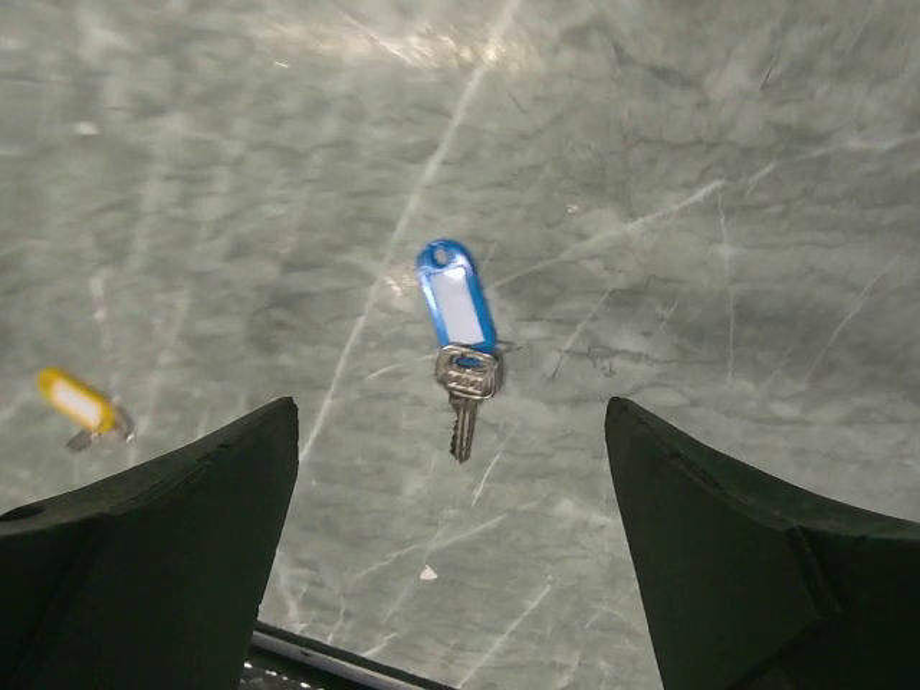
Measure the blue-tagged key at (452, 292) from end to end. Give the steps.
True size: about 4.3 cm
Opposite edges: (436, 240), (471, 348)
Apparent size = sqrt((471 - 436)^2 + (348 - 240)^2) = 114 px
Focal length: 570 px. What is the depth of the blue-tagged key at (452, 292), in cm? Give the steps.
Distance from the camera = focal length * true size / apparent size = 570 * 4.3 / 114 = 21.5 cm
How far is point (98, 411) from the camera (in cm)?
28.6
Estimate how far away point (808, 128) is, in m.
0.163
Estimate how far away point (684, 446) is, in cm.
10.7
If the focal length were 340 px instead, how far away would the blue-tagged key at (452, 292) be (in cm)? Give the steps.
Distance from the camera = focal length * true size / apparent size = 340 * 4.3 / 114 = 12.8 cm
